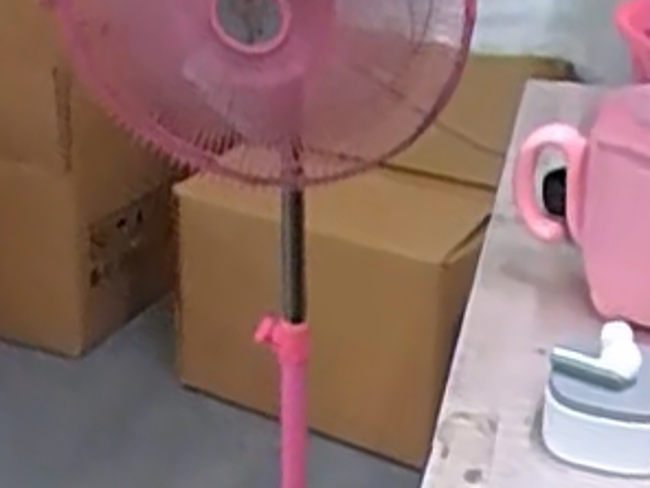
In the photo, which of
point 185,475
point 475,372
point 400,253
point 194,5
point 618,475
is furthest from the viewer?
point 185,475

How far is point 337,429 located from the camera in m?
1.721

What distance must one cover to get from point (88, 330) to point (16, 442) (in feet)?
0.610

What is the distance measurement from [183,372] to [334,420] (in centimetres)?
24.7

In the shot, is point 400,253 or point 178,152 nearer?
point 178,152

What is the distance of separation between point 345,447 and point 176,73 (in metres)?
0.786

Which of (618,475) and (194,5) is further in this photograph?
(194,5)

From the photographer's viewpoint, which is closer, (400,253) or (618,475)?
(618,475)

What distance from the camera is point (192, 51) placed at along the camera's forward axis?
3.442ft

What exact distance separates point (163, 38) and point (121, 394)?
0.922 metres

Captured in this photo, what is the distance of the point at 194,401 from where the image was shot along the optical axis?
1834 mm

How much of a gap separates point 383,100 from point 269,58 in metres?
0.200

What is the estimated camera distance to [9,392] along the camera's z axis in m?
1.916

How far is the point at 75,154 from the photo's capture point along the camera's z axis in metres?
1.811

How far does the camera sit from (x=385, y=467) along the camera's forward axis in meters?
1.684

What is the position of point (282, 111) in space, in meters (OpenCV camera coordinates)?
(-0.035, -0.109, 1.082)

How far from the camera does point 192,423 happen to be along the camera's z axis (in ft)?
5.970

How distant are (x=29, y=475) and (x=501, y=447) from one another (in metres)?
1.434

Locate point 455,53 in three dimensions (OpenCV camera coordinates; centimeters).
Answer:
(11.1, -16.1, 110.1)

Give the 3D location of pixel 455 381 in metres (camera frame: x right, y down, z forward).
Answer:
(0.053, 0.055, 0.523)

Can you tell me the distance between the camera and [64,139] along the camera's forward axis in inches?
71.29

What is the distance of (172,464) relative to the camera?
1786 mm

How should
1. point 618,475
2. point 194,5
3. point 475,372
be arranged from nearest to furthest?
point 618,475
point 475,372
point 194,5
